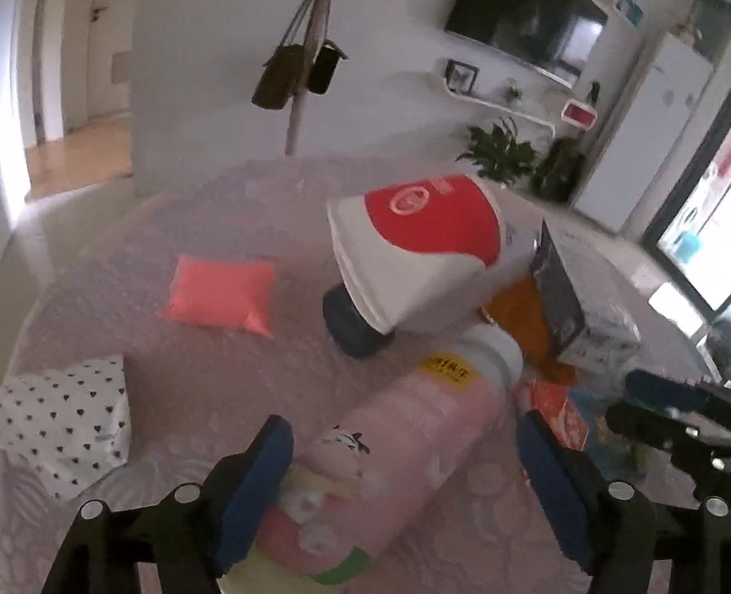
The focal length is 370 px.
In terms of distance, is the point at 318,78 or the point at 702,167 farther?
the point at 702,167

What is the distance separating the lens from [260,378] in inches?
6.94

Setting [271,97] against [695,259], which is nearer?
[271,97]

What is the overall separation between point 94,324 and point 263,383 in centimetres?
11.4

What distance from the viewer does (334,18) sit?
1.206 meters

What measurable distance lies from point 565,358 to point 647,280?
8.794 ft

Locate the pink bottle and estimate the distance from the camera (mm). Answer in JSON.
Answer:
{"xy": [400, 454], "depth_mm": 118}

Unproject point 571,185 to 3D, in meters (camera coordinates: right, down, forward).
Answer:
(1.550, -0.896, 2.402)

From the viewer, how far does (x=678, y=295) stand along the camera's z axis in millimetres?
2130

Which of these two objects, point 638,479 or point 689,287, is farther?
point 689,287

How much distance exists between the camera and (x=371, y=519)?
0.101 metres

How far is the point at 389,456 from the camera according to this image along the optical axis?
11.6cm

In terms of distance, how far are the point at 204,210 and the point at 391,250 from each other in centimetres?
17.4

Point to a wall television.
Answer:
(525, 21)

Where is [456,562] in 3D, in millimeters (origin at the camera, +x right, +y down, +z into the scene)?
(38, 118, 127)

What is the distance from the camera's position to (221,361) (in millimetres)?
178

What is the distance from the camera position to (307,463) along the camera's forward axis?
0.360ft

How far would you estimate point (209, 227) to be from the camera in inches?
9.65

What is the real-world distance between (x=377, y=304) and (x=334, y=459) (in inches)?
2.47
